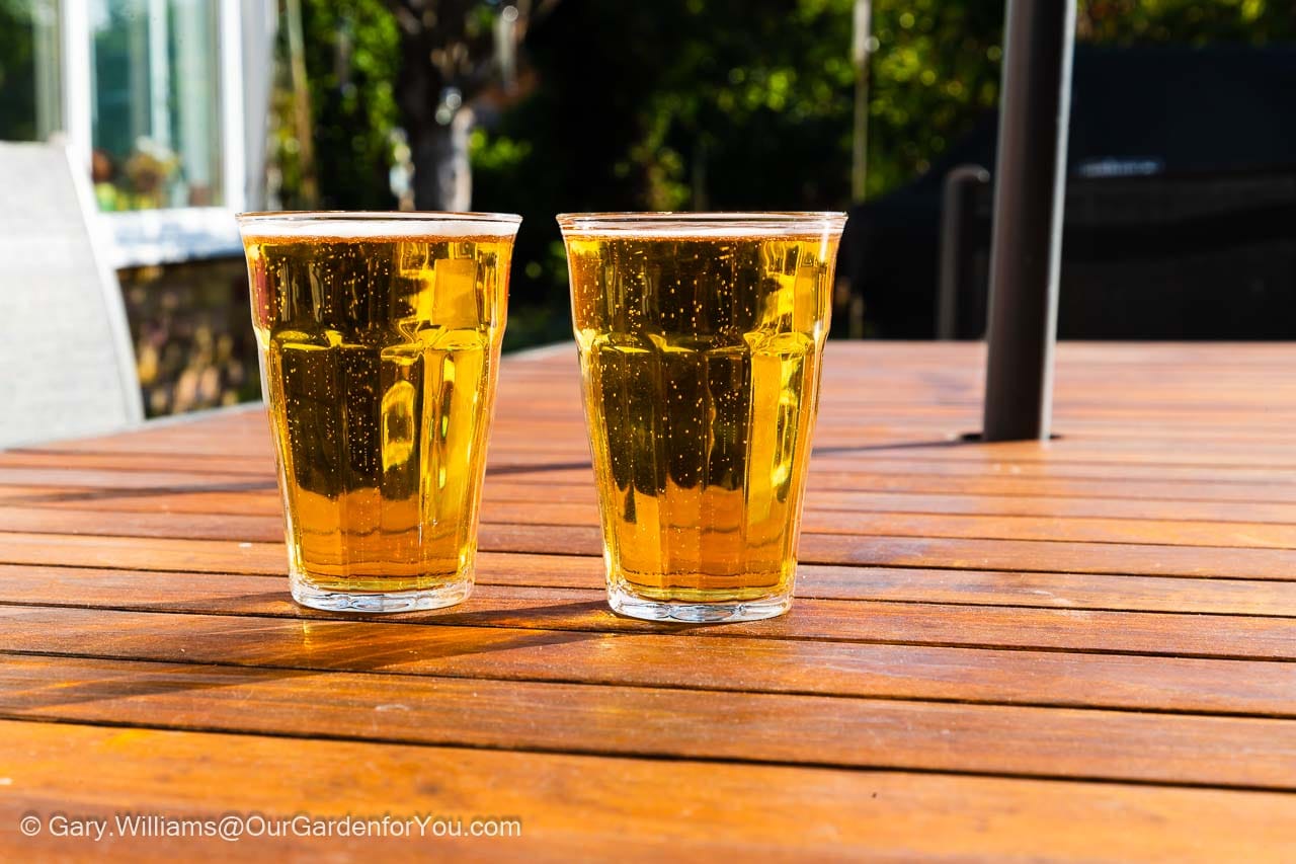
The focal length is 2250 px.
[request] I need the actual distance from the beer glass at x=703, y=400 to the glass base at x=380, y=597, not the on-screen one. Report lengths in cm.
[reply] 11.9 centimetres.
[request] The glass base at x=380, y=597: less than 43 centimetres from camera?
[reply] No.
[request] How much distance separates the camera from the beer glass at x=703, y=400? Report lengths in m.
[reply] 0.702 metres.
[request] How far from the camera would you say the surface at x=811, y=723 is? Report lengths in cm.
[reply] 59.7 centimetres.
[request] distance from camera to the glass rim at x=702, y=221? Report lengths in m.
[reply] 0.687 metres.
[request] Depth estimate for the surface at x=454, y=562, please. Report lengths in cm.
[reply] 72.3 centimetres.
